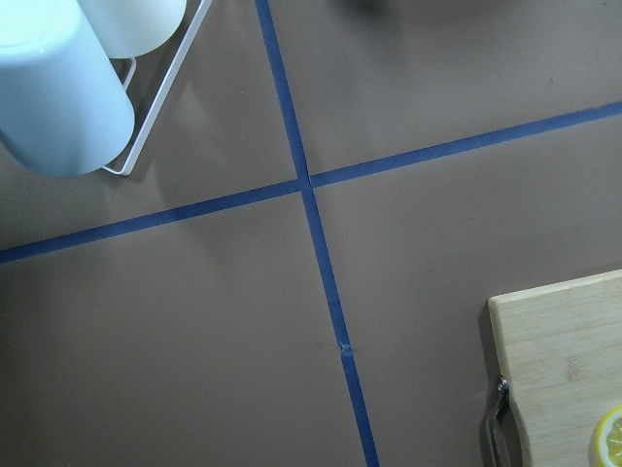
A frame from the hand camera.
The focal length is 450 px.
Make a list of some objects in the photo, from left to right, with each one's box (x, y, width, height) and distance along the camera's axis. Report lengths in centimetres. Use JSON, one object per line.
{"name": "light blue cup", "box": [0, 0, 134, 177], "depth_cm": 22.5}
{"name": "white cup", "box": [79, 0, 108, 58], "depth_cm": 24.5}
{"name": "wooden cutting board", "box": [489, 270, 133, 197], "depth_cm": 34.7}
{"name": "yellow lemon slice", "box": [596, 406, 26, 61], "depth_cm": 34.7}

